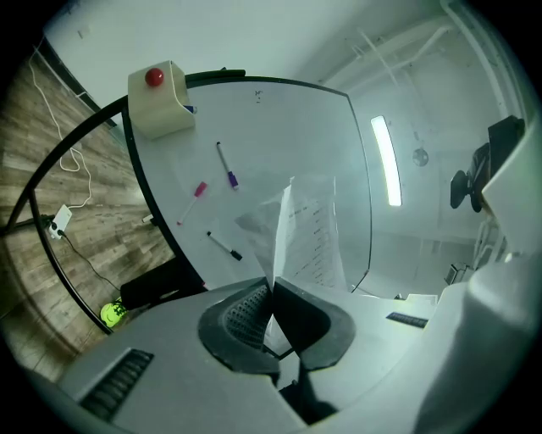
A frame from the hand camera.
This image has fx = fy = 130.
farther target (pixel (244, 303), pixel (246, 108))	pixel (246, 108)
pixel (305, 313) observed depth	7 centimeters
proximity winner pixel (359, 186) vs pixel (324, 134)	pixel (324, 134)
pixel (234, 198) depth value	30 centimeters
